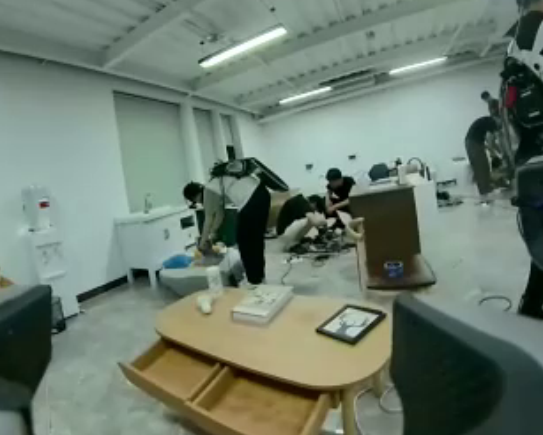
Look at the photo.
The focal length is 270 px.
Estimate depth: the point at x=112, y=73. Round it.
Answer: about 261 cm
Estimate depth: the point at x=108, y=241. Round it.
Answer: about 277 cm
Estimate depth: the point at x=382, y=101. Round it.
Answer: about 516 cm
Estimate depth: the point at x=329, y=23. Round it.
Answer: about 315 cm
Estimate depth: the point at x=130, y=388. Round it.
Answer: about 125 cm
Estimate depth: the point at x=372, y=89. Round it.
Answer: about 501 cm
